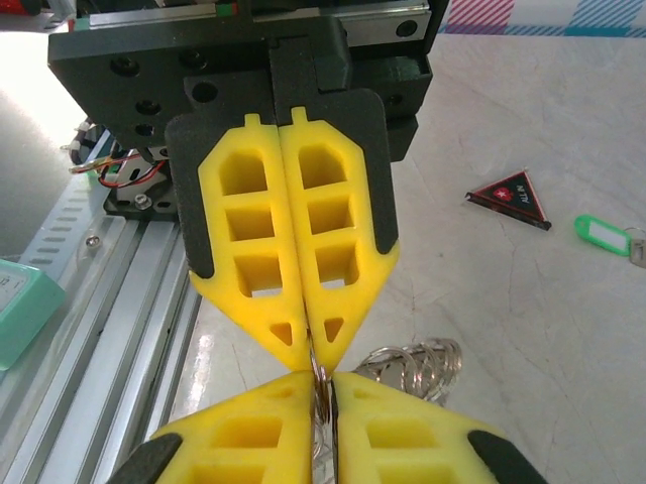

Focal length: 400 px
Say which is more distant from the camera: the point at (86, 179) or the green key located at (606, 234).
As for the point at (86, 179) and the green key located at (606, 234), the farther away is the point at (86, 179).
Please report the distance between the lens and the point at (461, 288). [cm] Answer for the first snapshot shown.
The camera is separated from the point at (461, 288) by 28.6 centimetres.
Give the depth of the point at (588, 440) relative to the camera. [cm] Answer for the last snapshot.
The distance between the lens and the point at (588, 440) is 22.4 centimetres.
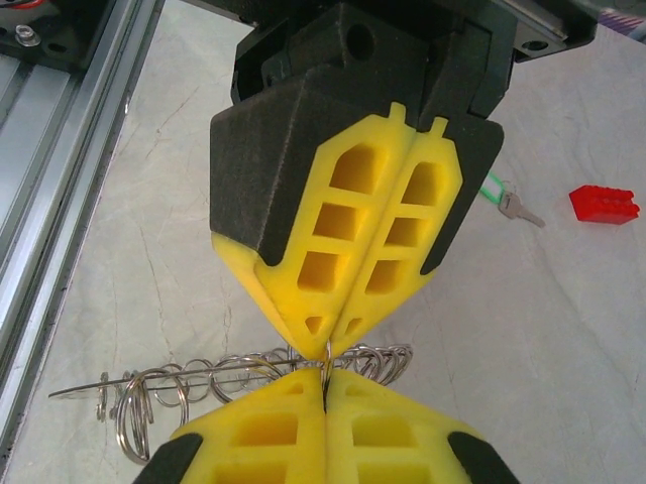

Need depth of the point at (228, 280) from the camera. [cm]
Judging by eye, the point at (228, 280) is 25.5 centimetres from the camera.
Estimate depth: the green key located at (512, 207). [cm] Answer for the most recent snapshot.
The green key located at (512, 207) sits 36.8 centimetres from the camera.
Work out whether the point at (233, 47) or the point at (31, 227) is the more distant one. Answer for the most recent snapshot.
Seen from the camera, of the point at (233, 47) and the point at (31, 227) the further one is the point at (233, 47).
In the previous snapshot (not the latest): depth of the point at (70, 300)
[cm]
Relative to the camera, the point at (70, 300) sits at a depth of 28.1 centimetres.
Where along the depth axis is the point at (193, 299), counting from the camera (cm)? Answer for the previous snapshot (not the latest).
In camera coordinates, the point at (193, 299) has a depth of 28.3 centimetres.
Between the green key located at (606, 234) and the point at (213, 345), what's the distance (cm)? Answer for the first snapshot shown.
The distance from the green key located at (606, 234) to the point at (213, 345) is 30.7 centimetres.
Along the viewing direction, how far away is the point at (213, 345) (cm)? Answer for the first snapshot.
The distance from the camera to the point at (213, 345) is 26.1 centimetres.
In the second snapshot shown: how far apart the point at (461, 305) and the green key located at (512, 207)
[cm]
distance from the point at (461, 305) to the green key located at (512, 207) is roughly 12.2 centimetres
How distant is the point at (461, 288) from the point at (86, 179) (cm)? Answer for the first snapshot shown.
In the real scene, the point at (86, 179) and the point at (461, 288) are separated by 33.6 centimetres, point to point.
